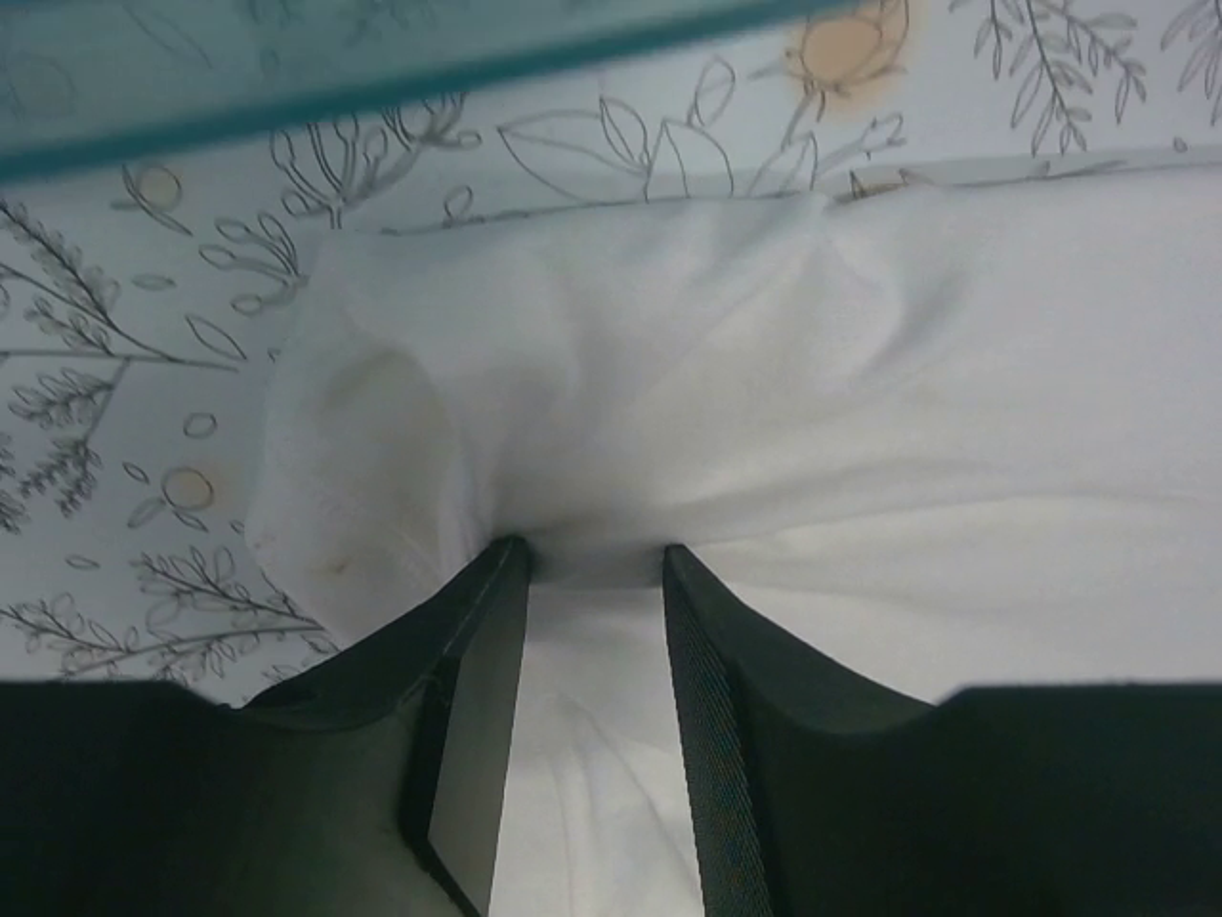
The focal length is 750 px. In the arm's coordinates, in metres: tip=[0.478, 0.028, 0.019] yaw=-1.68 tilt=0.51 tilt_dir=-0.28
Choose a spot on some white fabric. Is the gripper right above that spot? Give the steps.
White fabric: pixel (923, 411)
Where the gripper would land: (589, 555)
Error right in the image ≈ 0.062 m
Error up in the image ≈ 0.030 m
Image right, in the arm's axes = (cos(yaw), sin(yaw)) = (cos(-1.68), sin(-1.68)) = (-0.109, -0.994)
Image up, in the arm's axes = (-sin(yaw), cos(yaw)) = (0.994, -0.109)
Move = error right · image right + error up · image up = 0.062 · (-0.109, -0.994) + 0.030 · (0.994, -0.109) = (0.023, -0.065) m
New position = tip + move = (0.478, 0.028) + (0.023, -0.065) = (0.501, -0.037) m
Length of the move = √(0.023² + (-0.065)²) = 0.069 m
Lined up (within 0.02 m)? 0.069 ≥ 0.02, so no
